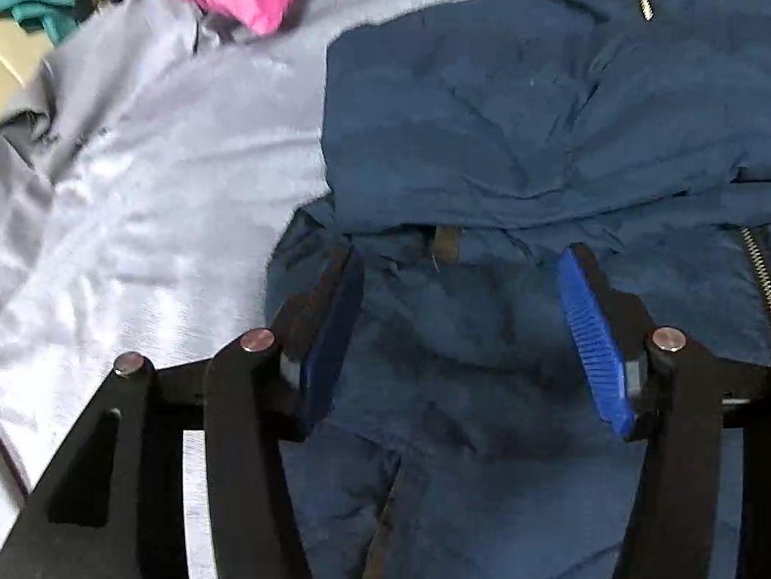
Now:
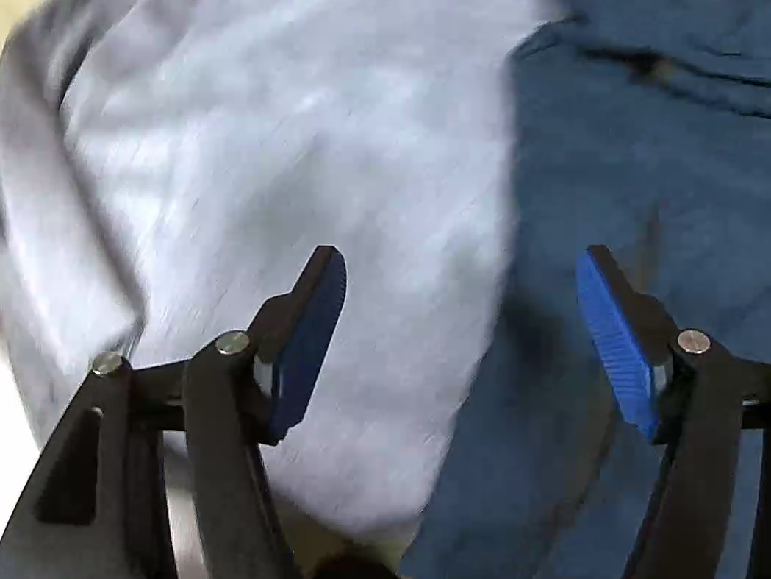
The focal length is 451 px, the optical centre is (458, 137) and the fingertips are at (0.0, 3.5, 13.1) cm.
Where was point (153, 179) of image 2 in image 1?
[25, 417]
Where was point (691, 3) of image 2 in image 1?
[497, 108]
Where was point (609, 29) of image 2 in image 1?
[366, 204]
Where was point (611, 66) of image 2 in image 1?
[390, 245]
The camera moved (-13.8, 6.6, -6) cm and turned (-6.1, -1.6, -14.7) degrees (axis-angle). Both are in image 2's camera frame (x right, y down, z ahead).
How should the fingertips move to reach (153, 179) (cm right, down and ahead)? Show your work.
Match in image 1: (25, 417)
Lens distortion: too large to triangulate
Estimated depth ~ 23.2 cm
Right of the camera ~ -18.8 cm
Down from the camera ~ 2.6 cm
From the fingertips = (right, down, depth) - fingertips = (-18.8, 2.6, 23.2) - (0.0, 3.5, 13.1) = (-18.8, -0.9, 10.1) cm
Is that point where the fingertips would close? no
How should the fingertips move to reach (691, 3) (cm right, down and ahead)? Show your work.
Match in image 1: (497, 108)
Lens distortion: too large to triangulate
Estimated depth ~ 28.2 cm
Right of the camera ~ 16.8 cm
Down from the camera ~ -9.6 cm
From the fingertips = (right, down, depth) - fingertips = (16.8, -9.6, 28.2) - (0.0, 3.5, 13.1) = (16.8, -13.1, 15.1) cm
Is that point where the fingertips would close? no
